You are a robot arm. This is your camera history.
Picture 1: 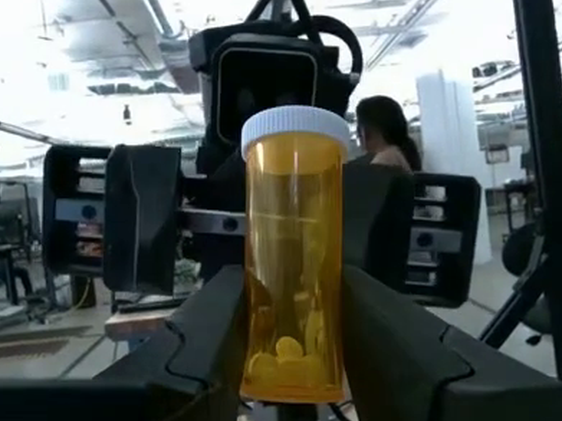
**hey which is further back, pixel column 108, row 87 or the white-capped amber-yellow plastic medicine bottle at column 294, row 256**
pixel column 108, row 87

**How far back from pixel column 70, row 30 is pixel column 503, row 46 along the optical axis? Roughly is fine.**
about 3 feet

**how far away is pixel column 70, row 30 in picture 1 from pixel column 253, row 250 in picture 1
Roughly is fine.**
about 16 feet

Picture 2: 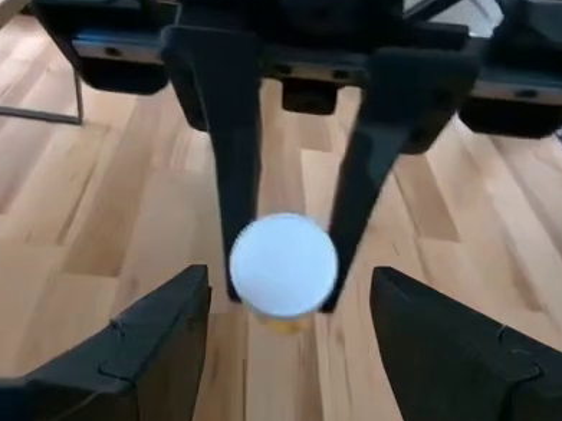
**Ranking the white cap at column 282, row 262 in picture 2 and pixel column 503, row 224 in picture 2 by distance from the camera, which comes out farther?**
pixel column 503, row 224 in picture 2

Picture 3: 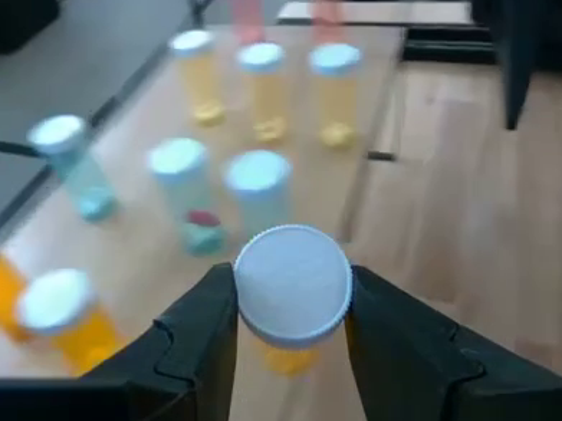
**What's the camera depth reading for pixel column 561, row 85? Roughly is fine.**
about 2 feet

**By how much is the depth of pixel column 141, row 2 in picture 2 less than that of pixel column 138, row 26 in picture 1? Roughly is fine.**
13 feet

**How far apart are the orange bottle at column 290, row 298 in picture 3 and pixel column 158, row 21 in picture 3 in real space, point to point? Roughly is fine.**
about 10 feet

